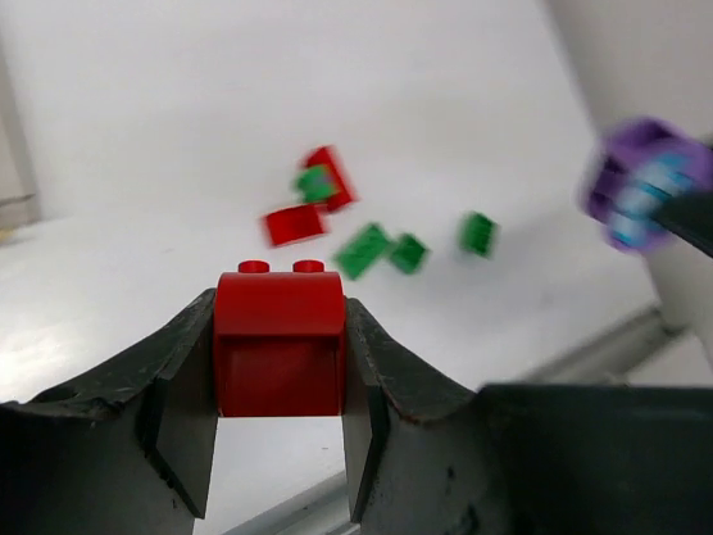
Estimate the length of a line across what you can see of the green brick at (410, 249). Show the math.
Physical size ≈ 3.8 cm
Edge pixels: (398, 269), (417, 238)
Size in pixels = sqrt((417 - 398)^2 + (269 - 238)^2) = 36 px
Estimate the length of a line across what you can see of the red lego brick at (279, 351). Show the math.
Physical size ≈ 3.6 cm
Edge pixels: (279, 272), (279, 416)
Size in pixels = 416 - 272 = 144 px
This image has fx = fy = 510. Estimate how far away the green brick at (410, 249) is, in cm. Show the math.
Distance = focal length * physical size / size in pixels = 510 * 3.8 / 36 = 53.8 cm
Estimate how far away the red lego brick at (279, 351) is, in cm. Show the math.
Distance = focal length * physical size / size in pixels = 510 * 3.6 / 144 = 12.8 cm
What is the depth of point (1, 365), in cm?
36.9
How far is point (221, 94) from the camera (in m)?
0.499
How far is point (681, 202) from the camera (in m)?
0.242
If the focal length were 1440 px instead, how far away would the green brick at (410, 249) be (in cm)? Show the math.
Distance = focal length * physical size / size in pixels = 1440 * 3.8 / 36 = 152.0 cm
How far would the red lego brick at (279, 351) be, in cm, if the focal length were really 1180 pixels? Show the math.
Distance = focal length * physical size / size in pixels = 1180 * 3.6 / 144 = 29.5 cm
